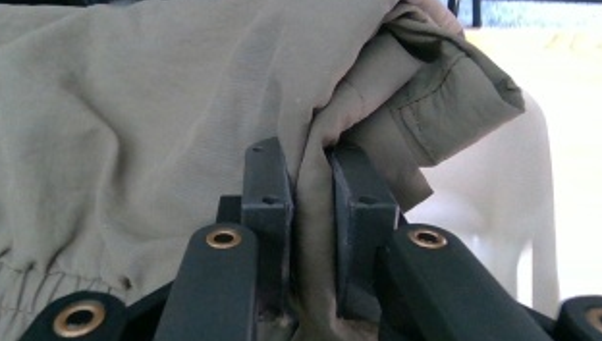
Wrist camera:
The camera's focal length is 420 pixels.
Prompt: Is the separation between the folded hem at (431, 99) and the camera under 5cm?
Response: Nope.

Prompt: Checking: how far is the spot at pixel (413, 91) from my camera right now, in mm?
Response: Approximately 102mm.

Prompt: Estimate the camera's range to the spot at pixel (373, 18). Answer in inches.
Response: Approximately 4in.

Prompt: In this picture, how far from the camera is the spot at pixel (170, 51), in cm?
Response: Approximately 14cm.

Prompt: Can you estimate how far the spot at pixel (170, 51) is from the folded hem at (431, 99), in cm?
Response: Approximately 9cm.

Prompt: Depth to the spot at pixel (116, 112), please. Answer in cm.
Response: Approximately 14cm.

